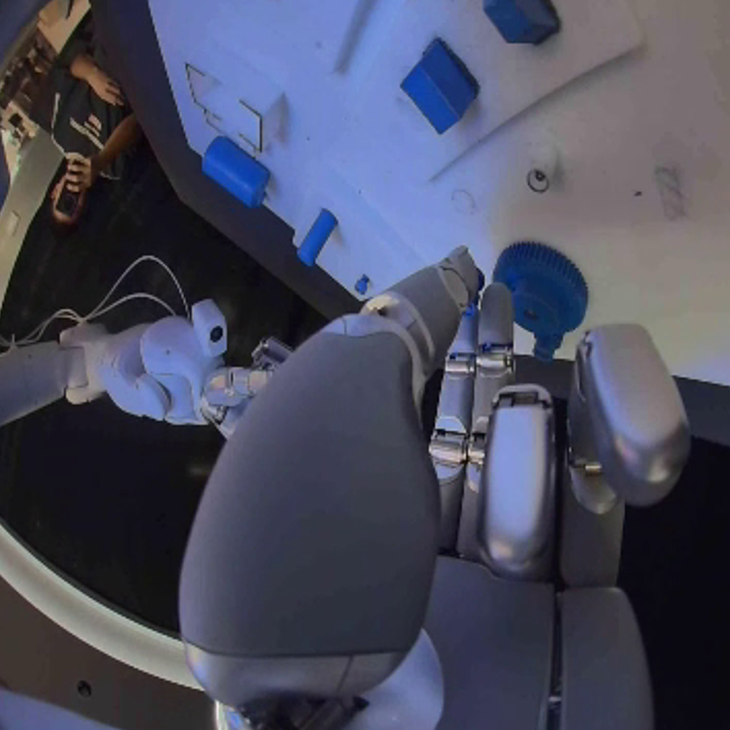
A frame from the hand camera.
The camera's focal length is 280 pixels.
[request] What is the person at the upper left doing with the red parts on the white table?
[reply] The parts on the table are blue, not red, and the person isn't handling them.
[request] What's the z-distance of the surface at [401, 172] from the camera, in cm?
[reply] 15.1
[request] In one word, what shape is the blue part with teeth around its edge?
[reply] Round
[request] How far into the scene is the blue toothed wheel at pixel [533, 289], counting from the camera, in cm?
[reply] 13.3
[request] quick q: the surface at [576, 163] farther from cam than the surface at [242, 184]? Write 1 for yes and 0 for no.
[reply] 0
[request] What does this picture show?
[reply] A grey robotic hand reaches toward a pale work surface with several blue parts on it, while another robot arm and a person are visible off to the left.
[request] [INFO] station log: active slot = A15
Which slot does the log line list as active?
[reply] The active slot is A15.
